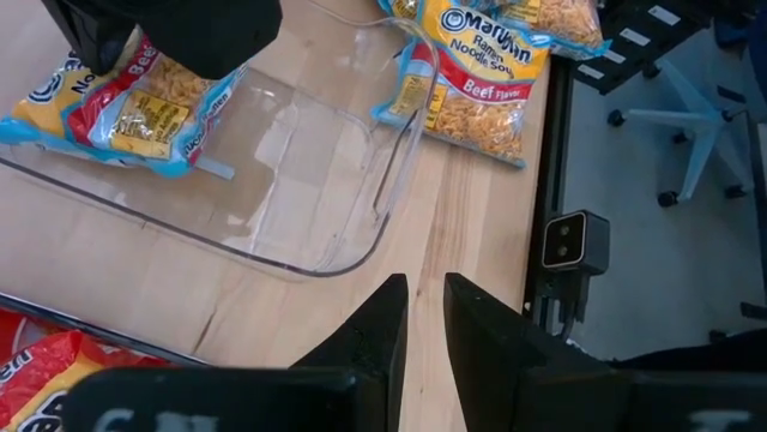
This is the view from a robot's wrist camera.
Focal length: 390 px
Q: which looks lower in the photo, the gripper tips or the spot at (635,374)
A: The spot at (635,374) is lower in the photo.
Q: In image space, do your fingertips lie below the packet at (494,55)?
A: Yes.
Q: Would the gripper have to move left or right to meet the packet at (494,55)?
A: It's right for the packet at (494,55).
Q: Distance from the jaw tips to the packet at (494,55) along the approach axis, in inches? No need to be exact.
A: Roughly 10 in.
